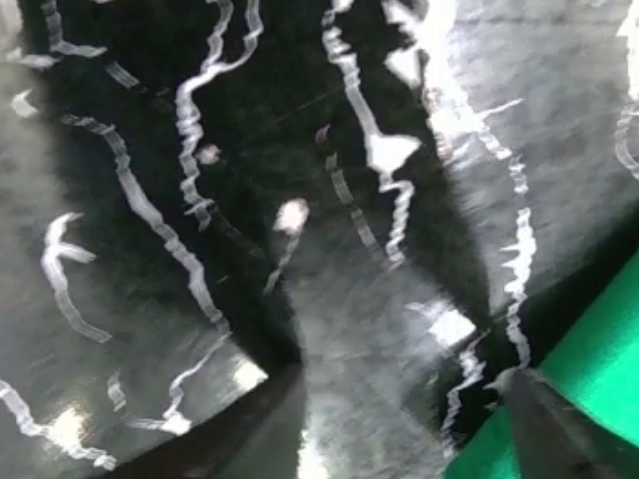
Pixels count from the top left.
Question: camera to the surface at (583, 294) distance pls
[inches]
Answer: 5.9 in

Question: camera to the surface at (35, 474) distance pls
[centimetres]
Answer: 15.5 cm

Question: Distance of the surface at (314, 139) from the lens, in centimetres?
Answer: 12.1 cm

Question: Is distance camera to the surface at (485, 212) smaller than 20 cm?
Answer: yes

